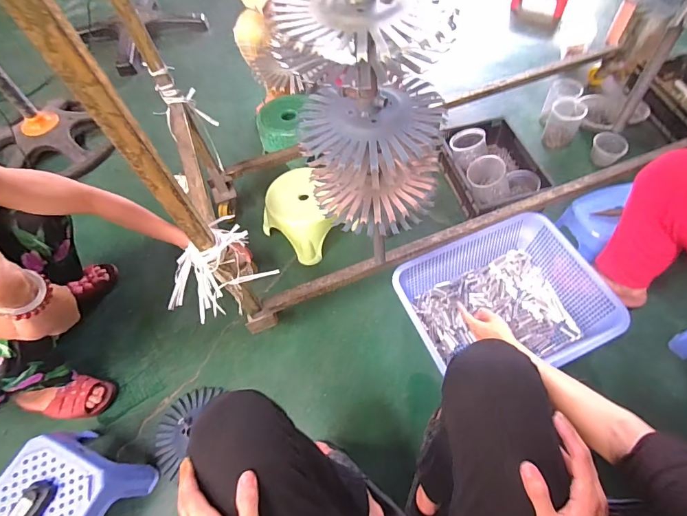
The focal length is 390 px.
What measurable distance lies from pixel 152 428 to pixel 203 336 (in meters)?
0.241

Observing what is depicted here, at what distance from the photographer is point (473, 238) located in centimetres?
103.5

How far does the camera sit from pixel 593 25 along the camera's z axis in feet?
5.491

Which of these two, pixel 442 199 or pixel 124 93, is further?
pixel 124 93

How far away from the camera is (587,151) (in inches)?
51.76

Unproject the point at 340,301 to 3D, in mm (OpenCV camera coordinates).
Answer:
(-5, 122, 1083)

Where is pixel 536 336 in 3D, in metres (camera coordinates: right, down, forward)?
(0.511, 0.207, 0.982)

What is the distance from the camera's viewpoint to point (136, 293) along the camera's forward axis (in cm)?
126.1

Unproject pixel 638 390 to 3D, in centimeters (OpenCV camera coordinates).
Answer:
(75.0, 33.6, 92.7)

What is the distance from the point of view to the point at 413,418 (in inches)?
35.52

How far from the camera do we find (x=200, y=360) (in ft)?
3.468

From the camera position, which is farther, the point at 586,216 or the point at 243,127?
the point at 243,127

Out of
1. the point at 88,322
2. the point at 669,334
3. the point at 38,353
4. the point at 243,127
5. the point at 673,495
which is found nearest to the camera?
the point at 673,495

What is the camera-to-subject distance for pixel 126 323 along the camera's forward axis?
1.243 metres

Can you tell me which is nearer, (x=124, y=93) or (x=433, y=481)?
(x=433, y=481)

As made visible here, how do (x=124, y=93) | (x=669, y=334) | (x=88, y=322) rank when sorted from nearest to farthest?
(x=669, y=334) < (x=88, y=322) < (x=124, y=93)

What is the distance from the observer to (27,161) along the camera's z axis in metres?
1.484

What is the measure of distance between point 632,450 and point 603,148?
109.9cm

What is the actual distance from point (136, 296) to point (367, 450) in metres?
0.852

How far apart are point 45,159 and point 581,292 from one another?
1.957 meters

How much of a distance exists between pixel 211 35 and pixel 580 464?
2282 mm

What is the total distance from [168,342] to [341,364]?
0.477 meters

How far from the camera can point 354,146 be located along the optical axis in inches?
20.61
